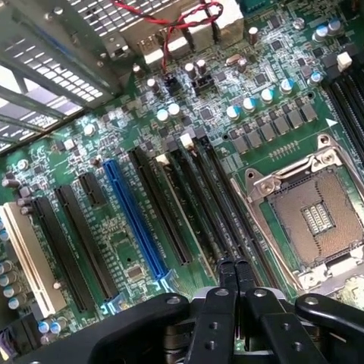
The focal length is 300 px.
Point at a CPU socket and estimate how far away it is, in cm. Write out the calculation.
Position in the image: (319, 216)
Edges: (291, 164), (349, 270)
Apparent size = sqrt((349 - 291)^2 + (270 - 164)^2) = 121 px
Real size ≈ 8.0 cm
Depth = focal length * real size / apparent size = 300 * 8.0 / 121 = 19.8 cm
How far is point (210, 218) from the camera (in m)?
0.208
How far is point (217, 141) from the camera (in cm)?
21.4
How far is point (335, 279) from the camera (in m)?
0.196
